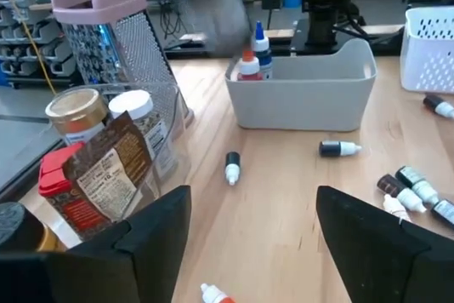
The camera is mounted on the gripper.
To tow the grater further from the centre of the photo, which side of it should the rope be tied to, right or left?
Left.
If the image gets a direction arrow showing which way the grater must move to reach the gripper, does it point right or left?
Right.
